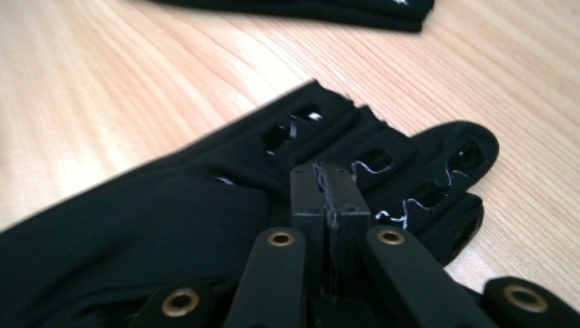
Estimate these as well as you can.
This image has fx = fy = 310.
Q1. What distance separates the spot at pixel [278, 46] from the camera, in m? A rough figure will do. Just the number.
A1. 0.17

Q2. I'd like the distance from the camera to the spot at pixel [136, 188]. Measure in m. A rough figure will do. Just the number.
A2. 0.11

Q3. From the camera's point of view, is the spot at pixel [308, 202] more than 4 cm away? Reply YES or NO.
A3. YES

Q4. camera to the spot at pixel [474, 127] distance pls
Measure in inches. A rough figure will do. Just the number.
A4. 5

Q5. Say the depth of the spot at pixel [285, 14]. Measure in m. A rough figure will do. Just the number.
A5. 0.18

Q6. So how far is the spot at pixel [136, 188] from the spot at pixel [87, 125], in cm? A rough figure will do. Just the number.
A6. 6

